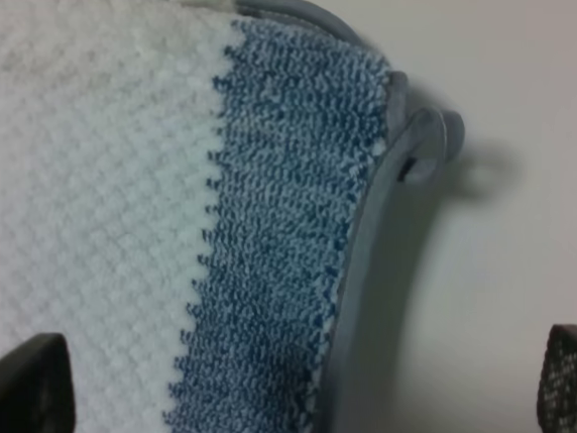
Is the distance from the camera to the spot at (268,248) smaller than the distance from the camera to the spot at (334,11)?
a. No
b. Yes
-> b.
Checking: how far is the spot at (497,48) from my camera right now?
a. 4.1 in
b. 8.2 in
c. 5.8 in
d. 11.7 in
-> b.
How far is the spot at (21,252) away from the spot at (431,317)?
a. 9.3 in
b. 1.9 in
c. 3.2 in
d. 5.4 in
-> d.
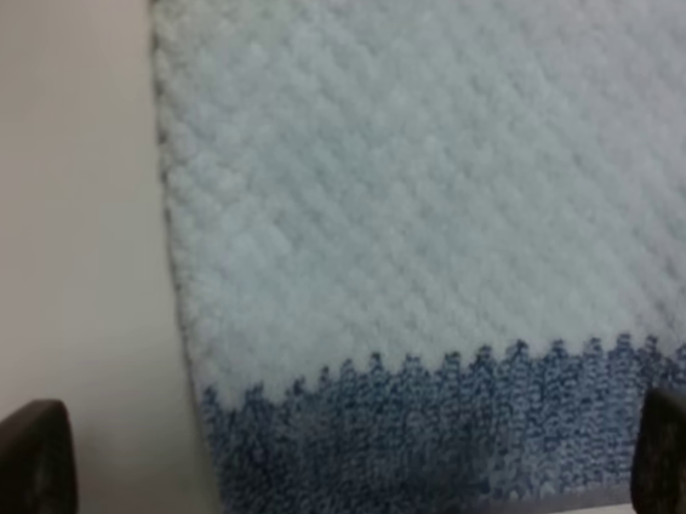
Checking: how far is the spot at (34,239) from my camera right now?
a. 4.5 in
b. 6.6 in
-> b.
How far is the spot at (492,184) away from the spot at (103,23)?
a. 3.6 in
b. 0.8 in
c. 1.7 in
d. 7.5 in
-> a.
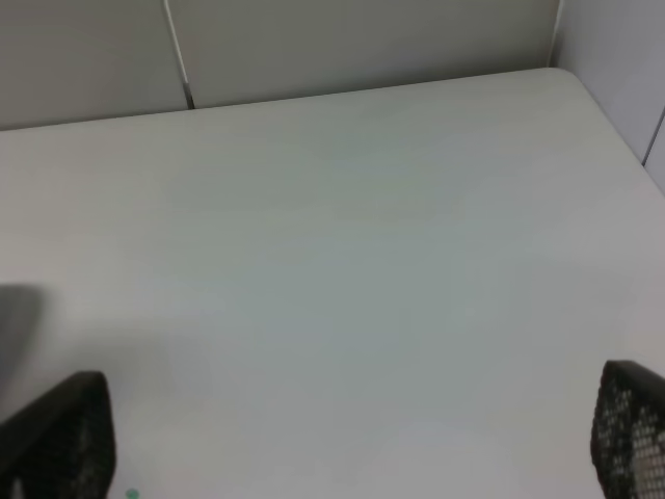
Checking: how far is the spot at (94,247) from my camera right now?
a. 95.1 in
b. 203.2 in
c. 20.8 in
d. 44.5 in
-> c.
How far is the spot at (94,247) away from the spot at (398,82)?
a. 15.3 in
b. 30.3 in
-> a.
